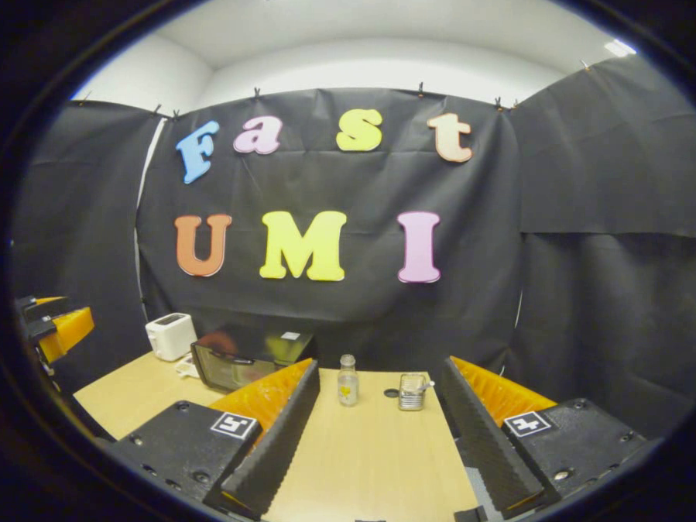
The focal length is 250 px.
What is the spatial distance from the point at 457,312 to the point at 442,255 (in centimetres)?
25.8

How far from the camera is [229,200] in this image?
960mm

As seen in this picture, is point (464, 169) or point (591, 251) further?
point (464, 169)

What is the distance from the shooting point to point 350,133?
95.0 cm

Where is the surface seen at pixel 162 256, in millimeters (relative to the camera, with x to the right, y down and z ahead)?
(-899, -35, 971)

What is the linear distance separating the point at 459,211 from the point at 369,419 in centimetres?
83.8

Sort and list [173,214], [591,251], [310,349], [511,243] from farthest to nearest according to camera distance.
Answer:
1. [173,214]
2. [511,243]
3. [310,349]
4. [591,251]

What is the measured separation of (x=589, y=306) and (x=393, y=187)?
0.81 m

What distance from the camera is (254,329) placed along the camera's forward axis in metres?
0.79

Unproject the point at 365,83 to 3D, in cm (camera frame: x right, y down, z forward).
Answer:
(4.5, -96.6, 91.4)

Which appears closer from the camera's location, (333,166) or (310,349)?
(310,349)

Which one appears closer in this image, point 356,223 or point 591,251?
point 591,251

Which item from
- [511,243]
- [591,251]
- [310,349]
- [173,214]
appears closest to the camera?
[591,251]

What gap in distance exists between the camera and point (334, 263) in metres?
0.94

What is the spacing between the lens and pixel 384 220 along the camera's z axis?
3.035ft

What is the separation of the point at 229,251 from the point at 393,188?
27.67 inches

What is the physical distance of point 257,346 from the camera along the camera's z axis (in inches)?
25.68

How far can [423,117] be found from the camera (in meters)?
0.90

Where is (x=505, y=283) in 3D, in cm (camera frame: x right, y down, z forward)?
(60.4, 9.4, 84.3)

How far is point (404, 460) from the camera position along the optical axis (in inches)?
14.88

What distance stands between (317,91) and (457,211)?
0.91 metres

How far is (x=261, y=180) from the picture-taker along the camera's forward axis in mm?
978

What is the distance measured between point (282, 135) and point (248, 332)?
0.92 m
